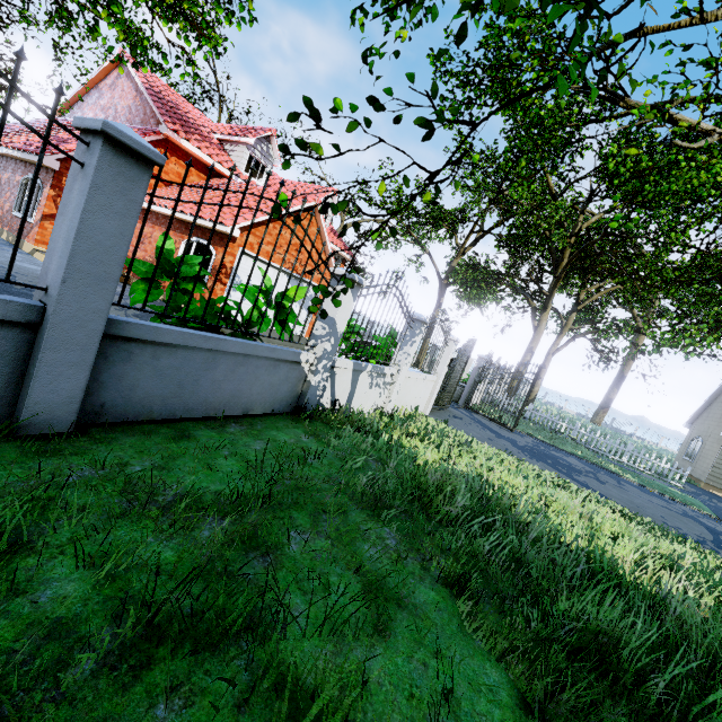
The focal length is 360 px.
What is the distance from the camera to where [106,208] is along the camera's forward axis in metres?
2.54

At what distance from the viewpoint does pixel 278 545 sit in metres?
2.48

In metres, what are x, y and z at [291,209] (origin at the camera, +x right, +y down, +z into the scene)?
(-2.60, -5.69, 13.54)

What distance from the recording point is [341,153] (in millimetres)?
1640

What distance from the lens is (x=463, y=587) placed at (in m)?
2.65

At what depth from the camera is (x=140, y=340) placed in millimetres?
3201

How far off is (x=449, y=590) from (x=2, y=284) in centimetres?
998

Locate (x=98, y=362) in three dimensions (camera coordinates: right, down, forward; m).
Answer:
(-2.17, 0.01, 2.98)

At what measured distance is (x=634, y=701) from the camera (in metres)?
2.18

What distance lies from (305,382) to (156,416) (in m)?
2.24

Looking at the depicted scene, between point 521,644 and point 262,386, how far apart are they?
3693 millimetres

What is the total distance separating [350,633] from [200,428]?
255 centimetres

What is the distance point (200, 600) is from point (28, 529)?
3.21 ft

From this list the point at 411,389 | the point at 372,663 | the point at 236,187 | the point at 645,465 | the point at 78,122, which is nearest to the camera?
the point at 372,663

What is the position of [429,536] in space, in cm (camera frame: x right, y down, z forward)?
(64, 165, 339)

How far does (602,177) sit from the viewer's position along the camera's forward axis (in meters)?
19.2

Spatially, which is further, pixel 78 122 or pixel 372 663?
pixel 78 122

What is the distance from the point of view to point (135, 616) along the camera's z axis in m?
1.60

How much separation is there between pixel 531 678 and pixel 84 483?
2.99 metres

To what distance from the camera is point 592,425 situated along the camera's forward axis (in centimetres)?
3603

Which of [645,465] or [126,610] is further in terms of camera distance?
[645,465]

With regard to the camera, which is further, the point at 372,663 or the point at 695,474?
the point at 695,474

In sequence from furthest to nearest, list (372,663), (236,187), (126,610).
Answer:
(236,187) > (372,663) > (126,610)
